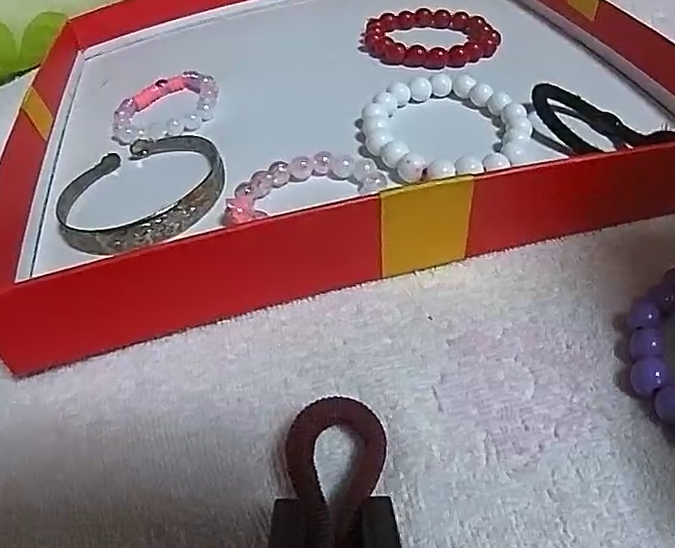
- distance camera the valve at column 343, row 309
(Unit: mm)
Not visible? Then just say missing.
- missing
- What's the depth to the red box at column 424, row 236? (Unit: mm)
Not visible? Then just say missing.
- 166 mm.
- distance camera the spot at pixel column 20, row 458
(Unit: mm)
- 143 mm.
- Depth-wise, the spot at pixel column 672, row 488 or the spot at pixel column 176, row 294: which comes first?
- The spot at pixel column 672, row 488.
